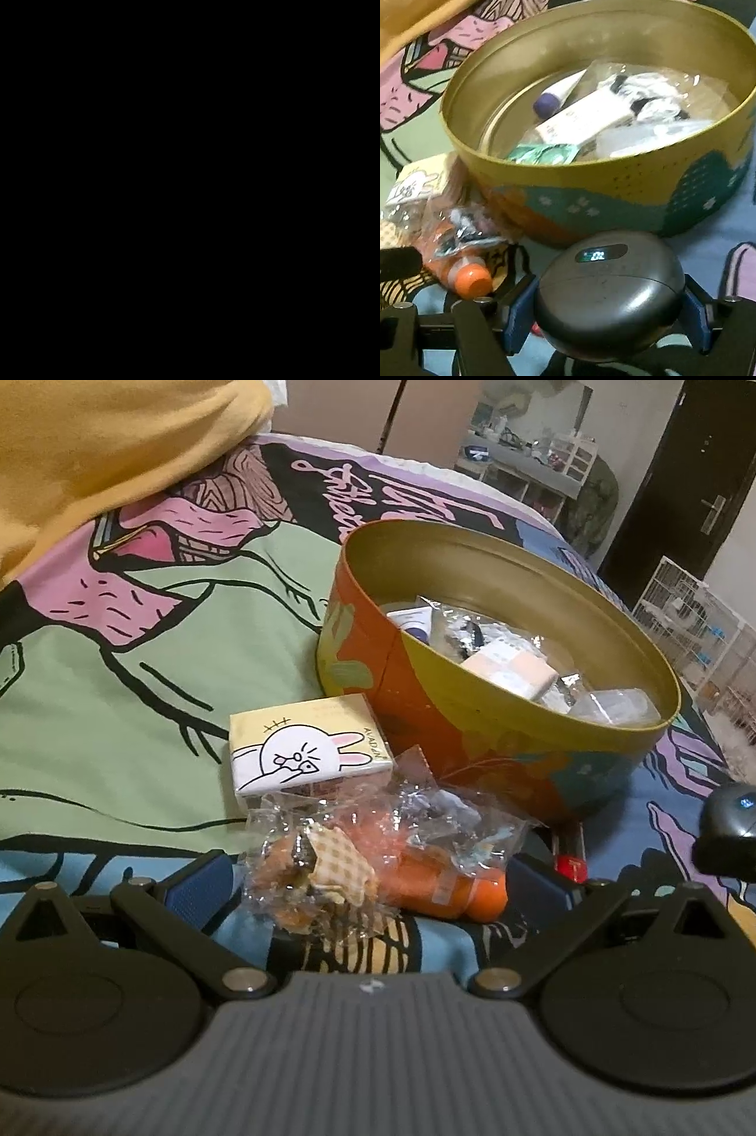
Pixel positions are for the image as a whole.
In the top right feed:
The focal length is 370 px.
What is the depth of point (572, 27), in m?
0.386
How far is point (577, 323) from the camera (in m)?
0.107
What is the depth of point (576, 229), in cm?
24.6
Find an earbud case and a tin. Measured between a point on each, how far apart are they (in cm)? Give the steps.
Earbud case: pixel (611, 303), depth: about 10.9 cm
Tin: pixel (611, 199), depth: about 22.4 cm
Difference across the image: about 3.0 cm
Depth difference = 22.4 - 10.9 = 11.5 cm
Total distance = sqrt(difference across the image^2 + depth difference^2) = sqrt(3.0^2 + 11.5^2) = 11.9 cm
